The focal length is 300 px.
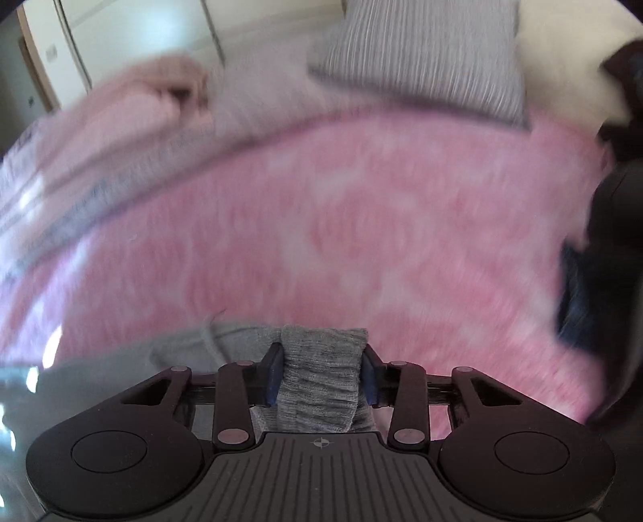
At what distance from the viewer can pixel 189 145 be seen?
47.5cm

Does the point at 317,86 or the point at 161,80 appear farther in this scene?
the point at 317,86

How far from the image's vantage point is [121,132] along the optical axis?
0.403 meters

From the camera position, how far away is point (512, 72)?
370 mm

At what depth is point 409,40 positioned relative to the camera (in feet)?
1.321

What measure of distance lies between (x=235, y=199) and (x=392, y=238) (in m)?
0.242

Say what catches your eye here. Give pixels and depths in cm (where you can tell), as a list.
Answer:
- pink blanket [362, 225]: 32.4 cm
- grey pants [322, 378]

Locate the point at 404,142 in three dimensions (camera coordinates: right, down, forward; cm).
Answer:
(13.2, -21.3, 42.7)

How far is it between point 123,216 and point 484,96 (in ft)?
2.327

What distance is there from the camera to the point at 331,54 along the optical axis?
47.2 centimetres

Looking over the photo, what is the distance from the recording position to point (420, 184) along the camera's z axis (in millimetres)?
352

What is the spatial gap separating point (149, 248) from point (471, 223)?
1.421 feet

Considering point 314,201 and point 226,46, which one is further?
point 226,46

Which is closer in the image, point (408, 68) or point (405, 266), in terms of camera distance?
point (405, 266)

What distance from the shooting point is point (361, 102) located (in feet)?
1.667

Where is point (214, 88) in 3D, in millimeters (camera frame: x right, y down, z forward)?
(-208, -371, 475)

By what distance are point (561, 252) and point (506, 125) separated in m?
0.325

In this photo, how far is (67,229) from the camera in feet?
1.610
